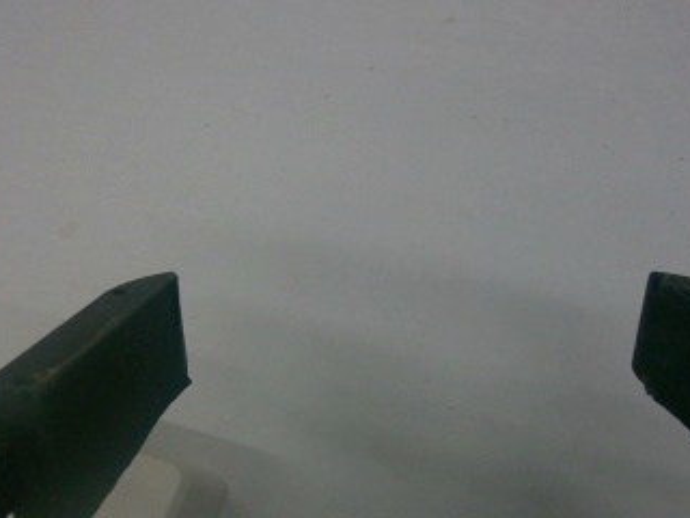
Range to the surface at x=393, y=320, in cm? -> Around 14.2 centimeters.
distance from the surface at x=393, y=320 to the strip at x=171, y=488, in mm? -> Around 73 millimeters.
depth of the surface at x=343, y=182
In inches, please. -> Around 6.9 inches.
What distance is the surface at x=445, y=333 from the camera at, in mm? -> Around 139 millimeters.
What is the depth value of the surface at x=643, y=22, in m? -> Around 0.224 meters.
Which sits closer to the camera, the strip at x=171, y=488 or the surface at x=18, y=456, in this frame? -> The surface at x=18, y=456.
